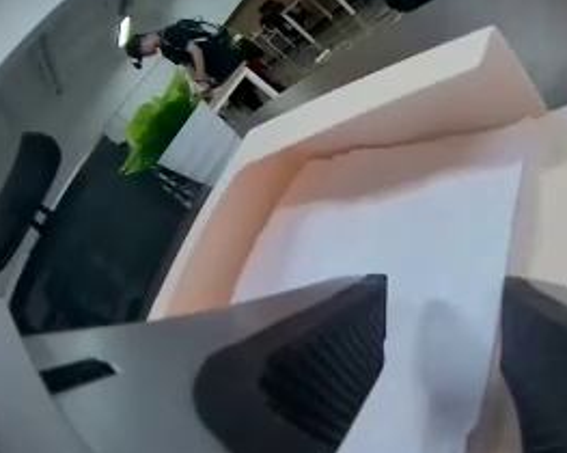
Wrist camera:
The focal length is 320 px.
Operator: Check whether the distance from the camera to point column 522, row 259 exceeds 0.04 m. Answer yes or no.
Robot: Yes
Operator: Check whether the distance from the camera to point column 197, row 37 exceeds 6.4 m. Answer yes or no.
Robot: No
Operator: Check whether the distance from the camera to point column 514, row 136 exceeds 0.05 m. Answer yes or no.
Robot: Yes
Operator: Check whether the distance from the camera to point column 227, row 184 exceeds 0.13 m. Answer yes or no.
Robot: Yes
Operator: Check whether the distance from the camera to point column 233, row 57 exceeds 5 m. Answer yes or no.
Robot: No
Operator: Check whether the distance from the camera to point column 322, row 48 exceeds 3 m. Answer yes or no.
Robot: Yes
